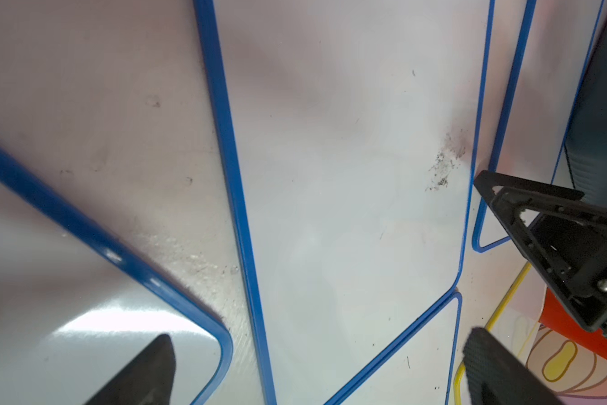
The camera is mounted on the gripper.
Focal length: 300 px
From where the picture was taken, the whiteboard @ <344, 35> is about 14.5 cm away.
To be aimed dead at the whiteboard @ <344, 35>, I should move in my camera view up.
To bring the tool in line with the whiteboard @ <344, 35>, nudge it right.
